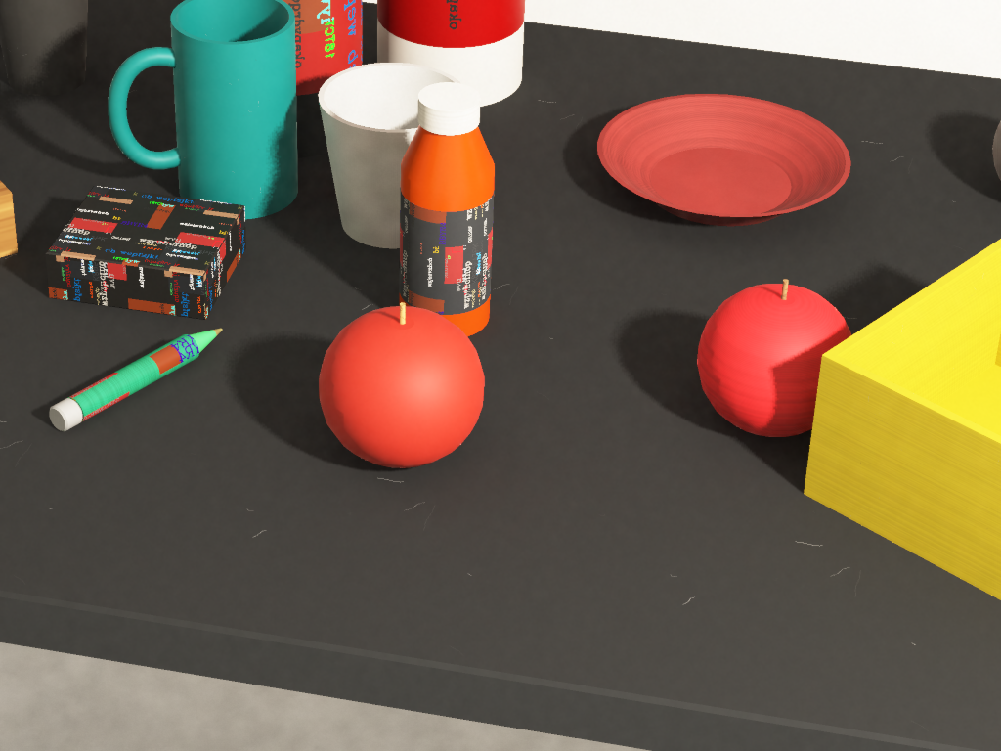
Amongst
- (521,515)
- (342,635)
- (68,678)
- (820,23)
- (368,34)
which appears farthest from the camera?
(68,678)

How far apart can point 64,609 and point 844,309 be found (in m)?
0.44

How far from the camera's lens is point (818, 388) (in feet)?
3.44

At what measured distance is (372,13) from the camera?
1.49m

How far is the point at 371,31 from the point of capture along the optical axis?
1465 mm

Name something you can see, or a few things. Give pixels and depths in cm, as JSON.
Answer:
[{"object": "bottle", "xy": [448, 209], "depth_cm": 113.6}, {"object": "box", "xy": [147, 252], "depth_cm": 118.6}]

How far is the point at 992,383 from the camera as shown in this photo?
3.795 ft

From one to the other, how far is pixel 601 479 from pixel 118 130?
0.35 m

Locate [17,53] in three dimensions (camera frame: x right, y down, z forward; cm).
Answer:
(-28.2, -18.8, 136.4)

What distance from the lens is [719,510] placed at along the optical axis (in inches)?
42.09

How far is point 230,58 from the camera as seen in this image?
1215 mm

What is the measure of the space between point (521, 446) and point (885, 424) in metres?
0.18

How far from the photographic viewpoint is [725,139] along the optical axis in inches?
53.10

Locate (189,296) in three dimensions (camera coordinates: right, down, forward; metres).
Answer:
(-0.157, -0.040, 1.180)

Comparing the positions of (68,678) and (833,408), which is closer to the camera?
(833,408)

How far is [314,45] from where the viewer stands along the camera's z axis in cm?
129.2

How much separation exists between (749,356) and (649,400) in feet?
0.26
